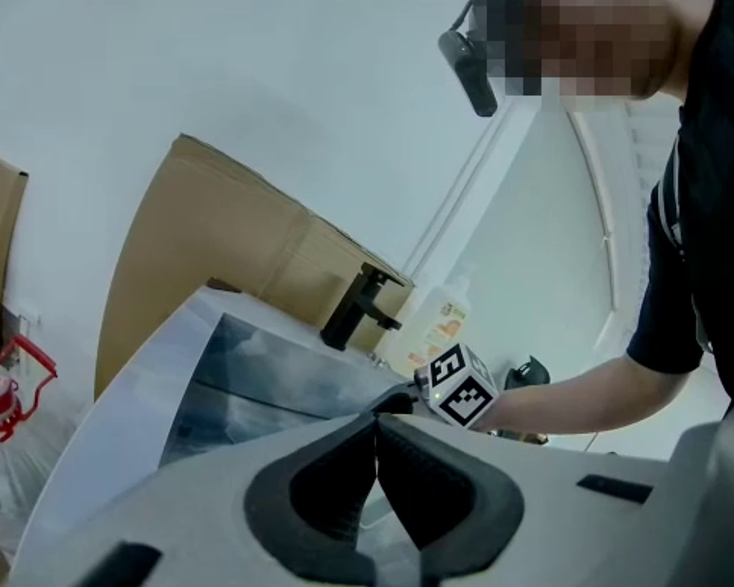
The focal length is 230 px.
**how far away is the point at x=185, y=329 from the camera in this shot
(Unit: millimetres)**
205

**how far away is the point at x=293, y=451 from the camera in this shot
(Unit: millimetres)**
68

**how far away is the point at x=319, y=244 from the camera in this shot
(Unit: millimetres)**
462

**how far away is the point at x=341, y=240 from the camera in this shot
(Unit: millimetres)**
478

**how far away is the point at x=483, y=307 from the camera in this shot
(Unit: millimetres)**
1043

